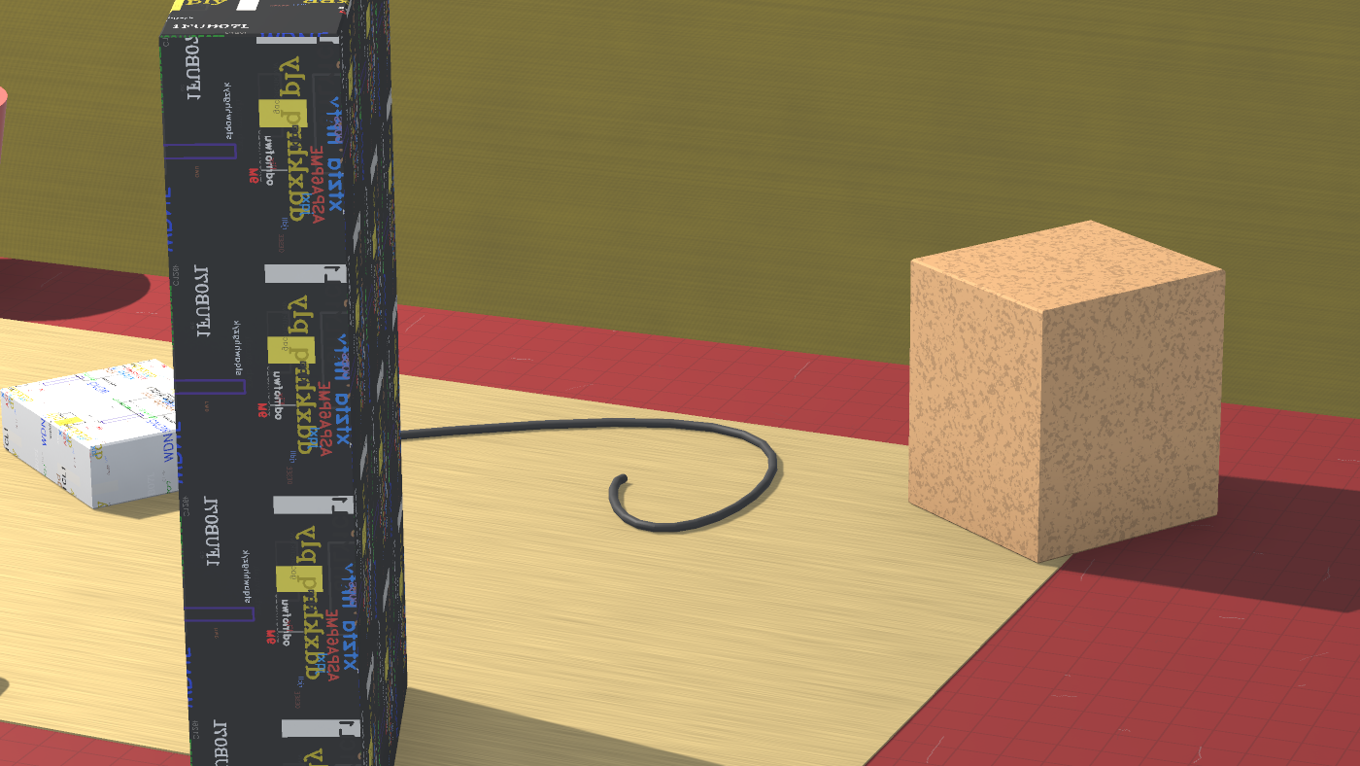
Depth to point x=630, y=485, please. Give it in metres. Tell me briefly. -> Maybe 1.81 m.
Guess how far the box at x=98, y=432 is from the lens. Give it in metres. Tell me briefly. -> Close to 1.79 m.
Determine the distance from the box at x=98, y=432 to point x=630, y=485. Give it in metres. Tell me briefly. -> roughly 0.21 m
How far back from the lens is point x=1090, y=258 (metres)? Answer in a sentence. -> The camera is 1.75 m from point x=1090, y=258.
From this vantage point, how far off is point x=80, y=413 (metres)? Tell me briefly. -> Estimated at 1.81 m.
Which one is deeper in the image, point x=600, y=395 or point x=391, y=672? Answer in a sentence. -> Point x=600, y=395 is further.
